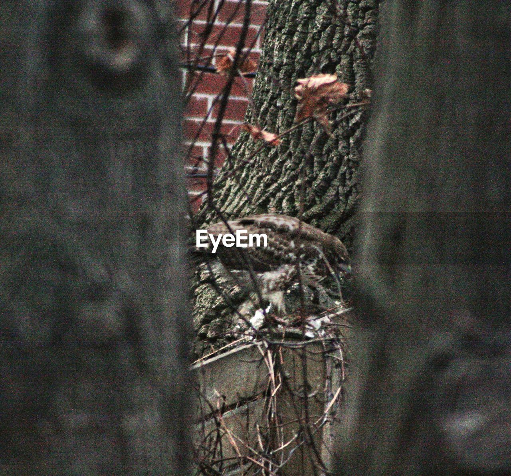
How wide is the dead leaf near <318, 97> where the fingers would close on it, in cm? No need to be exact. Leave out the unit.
12
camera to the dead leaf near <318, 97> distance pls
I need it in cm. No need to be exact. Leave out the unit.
207
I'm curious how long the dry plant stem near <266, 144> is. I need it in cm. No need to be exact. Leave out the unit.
39
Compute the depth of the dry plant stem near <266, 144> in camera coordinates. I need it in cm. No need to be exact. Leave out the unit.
199
